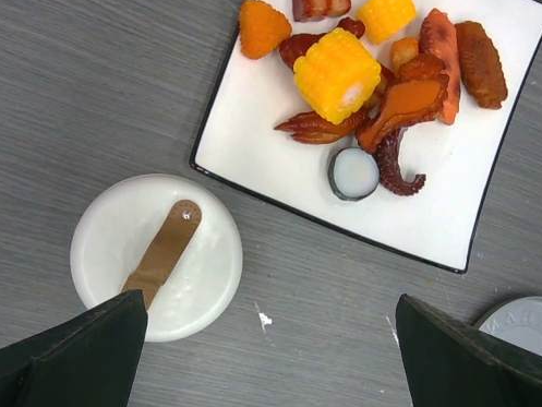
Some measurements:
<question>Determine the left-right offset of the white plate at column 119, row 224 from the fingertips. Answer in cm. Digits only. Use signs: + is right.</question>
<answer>-9.3</answer>
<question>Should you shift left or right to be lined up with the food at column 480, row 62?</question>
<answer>right</answer>
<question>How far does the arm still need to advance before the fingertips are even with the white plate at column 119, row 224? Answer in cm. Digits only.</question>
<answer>9.4</answer>
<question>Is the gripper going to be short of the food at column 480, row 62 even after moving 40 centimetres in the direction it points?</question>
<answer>no</answer>
